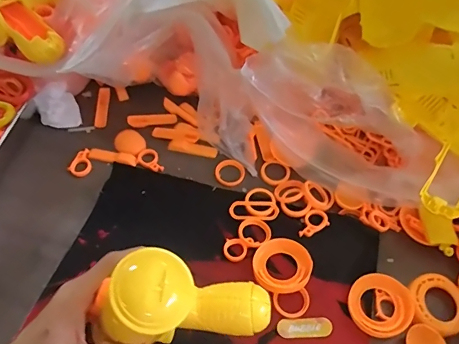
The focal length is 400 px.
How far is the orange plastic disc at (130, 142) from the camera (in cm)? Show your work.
Endpoints: (114, 142), (146, 142)
Physical size ≈ 4.0 cm
Size in the image = 146 - 114 = 32 px
Depth = focal length · physical size / size in the image = 400 · 4.0 / 32 = 50.0 cm
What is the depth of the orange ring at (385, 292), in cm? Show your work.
Endpoints: (347, 305), (414, 306)
Physical size ≈ 6.4 cm
Size in the image = √((414 - 347)² + (306 - 305)²) = 67 px
Depth = focal length · physical size / size in the image = 400 · 6.4 / 67 = 38.2 cm
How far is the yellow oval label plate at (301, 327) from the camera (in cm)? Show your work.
Endpoints: (276, 329), (332, 326)
Physical size ≈ 5.3 cm
Size in the image = √((332 - 276)² + (329 - 326)²) = 56 px
Depth = focal length · physical size / size in the image = 400 · 5.3 / 56 = 37.9 cm
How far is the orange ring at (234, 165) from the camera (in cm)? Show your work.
Endpoints: (214, 172), (245, 172)
Physical size ≈ 3.8 cm
Size in the image = 245 - 214 = 31 px
Depth = focal length · physical size / size in the image = 400 · 3.8 / 31 = 49.0 cm
